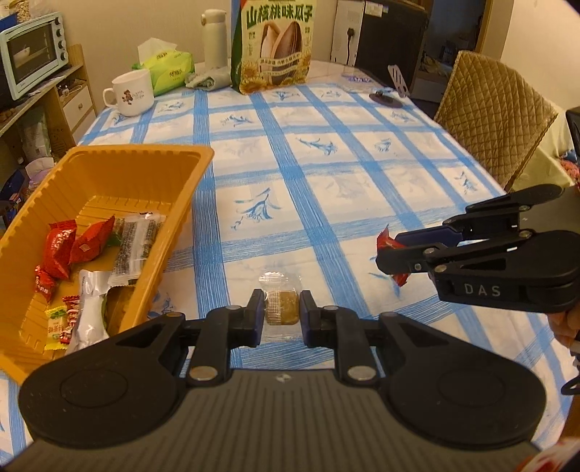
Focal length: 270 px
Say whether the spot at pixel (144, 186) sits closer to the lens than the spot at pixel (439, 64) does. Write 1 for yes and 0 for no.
1

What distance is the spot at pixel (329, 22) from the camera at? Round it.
Depth: 39 in.

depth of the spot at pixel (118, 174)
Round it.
Looks like 11 in.

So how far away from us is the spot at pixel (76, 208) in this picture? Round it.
11 in from the camera.

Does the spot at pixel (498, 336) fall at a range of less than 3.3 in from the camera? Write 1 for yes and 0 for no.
0

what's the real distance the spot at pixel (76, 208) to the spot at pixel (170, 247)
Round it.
Approximately 7 in.

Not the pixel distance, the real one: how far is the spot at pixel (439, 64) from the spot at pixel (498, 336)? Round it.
That's roughly 147 in.

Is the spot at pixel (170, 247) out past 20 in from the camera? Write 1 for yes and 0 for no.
0

